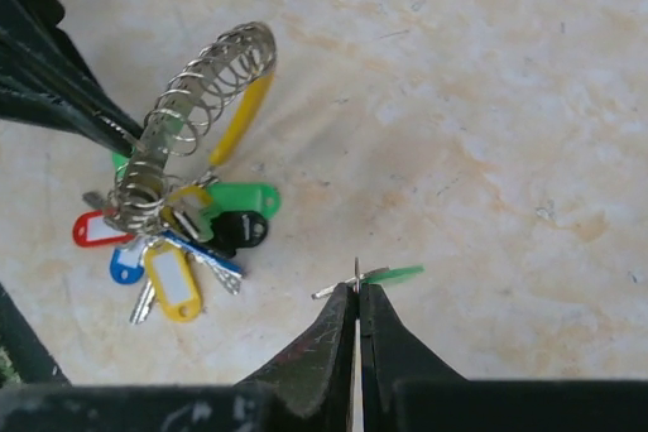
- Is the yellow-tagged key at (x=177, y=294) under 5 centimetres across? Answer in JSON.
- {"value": true}
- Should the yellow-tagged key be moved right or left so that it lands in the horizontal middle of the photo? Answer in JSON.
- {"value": "right"}
